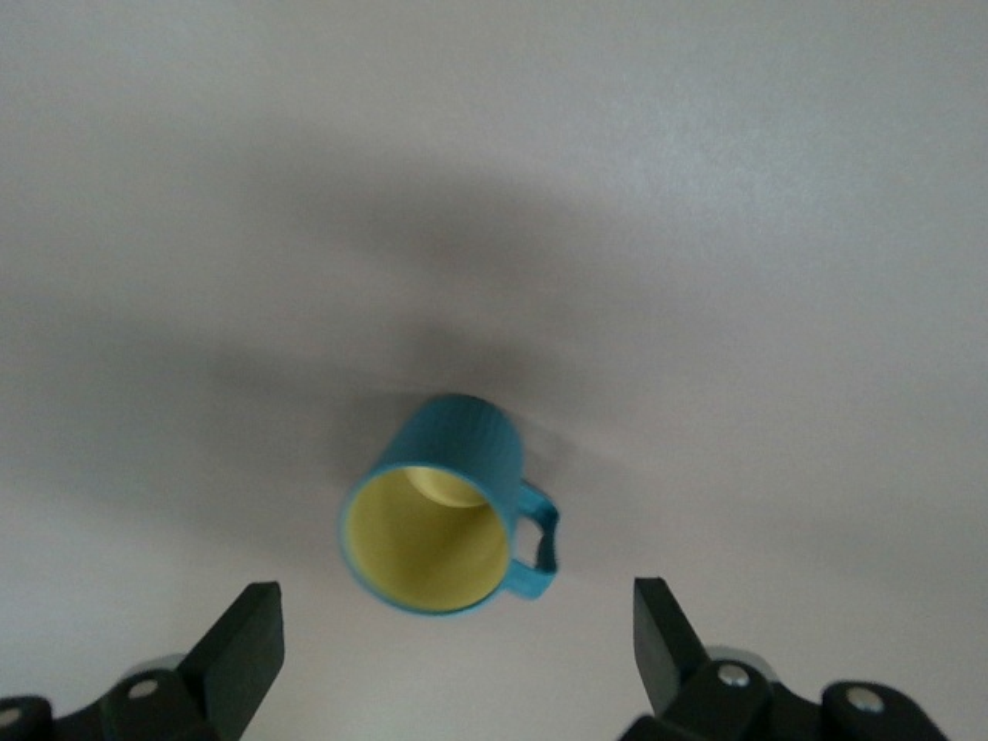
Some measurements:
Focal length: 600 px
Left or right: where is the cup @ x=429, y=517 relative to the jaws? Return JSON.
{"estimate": "left"}
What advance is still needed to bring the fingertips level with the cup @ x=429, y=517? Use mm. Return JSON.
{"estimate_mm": 187}
